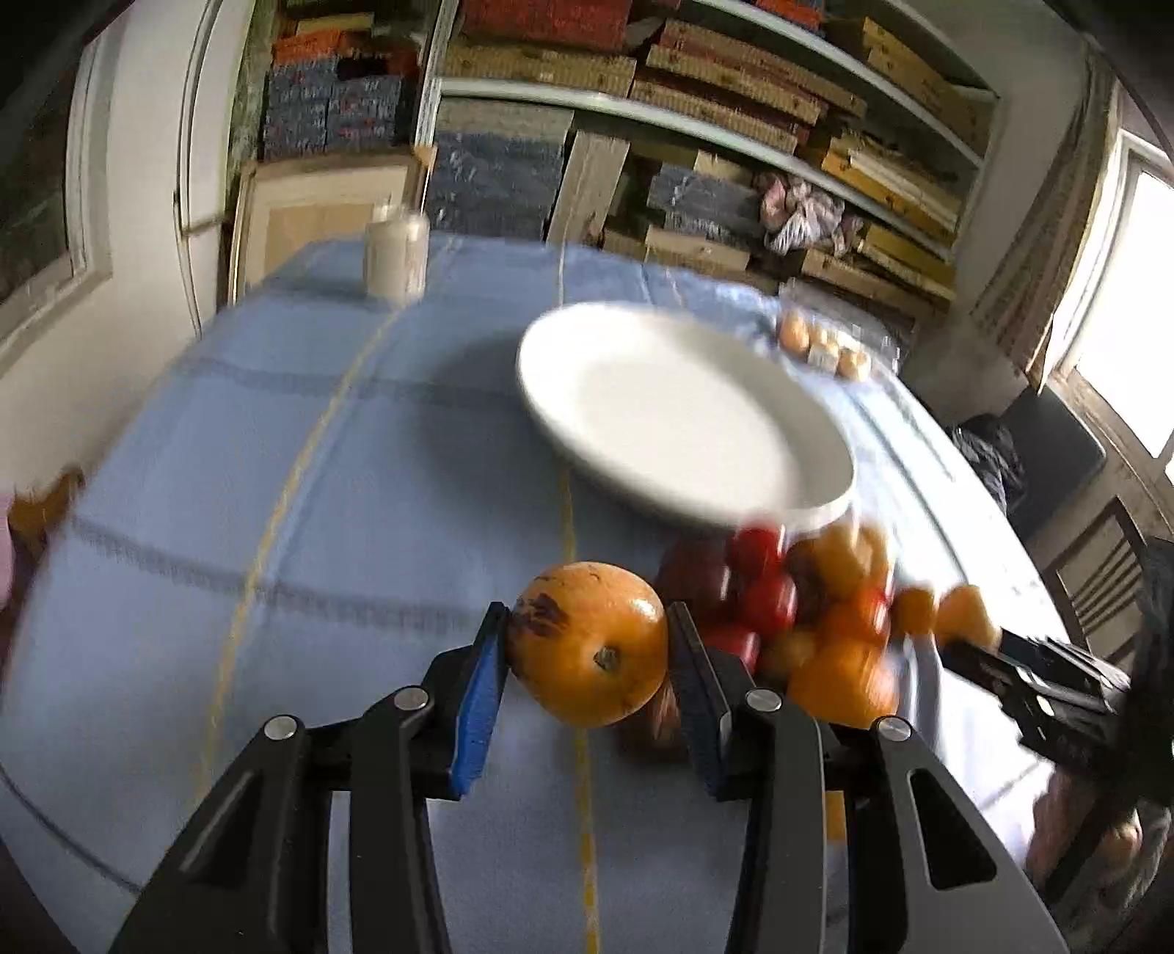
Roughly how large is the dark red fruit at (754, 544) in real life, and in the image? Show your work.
Physical span: about 2.6 cm
Opposite edges: (752, 580), (756, 524)
Span in the image = sqrt((756 - 752)^2 + (580 - 524)^2) = 56 px
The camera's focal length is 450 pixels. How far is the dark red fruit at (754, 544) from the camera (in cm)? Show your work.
Distance from the camera = focal length * physical span / span in the image = 450 * 2.6 / 56 = 20.9 cm
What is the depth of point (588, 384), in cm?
32.6
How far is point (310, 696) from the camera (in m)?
0.146
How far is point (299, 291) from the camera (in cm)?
36.1
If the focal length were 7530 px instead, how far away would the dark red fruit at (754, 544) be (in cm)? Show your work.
Distance from the camera = focal length * physical span / span in the image = 7530 * 2.6 / 56 = 349.6 cm
